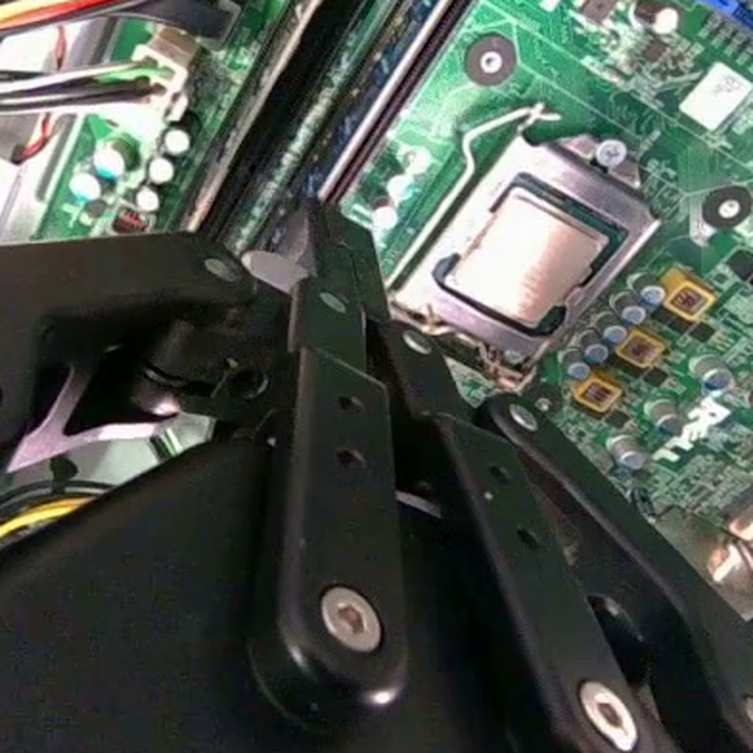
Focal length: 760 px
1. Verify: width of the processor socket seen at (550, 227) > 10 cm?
No.
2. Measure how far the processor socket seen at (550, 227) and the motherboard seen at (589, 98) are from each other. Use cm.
3.3 cm.
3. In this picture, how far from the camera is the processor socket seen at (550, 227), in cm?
19.4 cm.
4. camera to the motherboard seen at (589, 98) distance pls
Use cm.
18.3 cm.
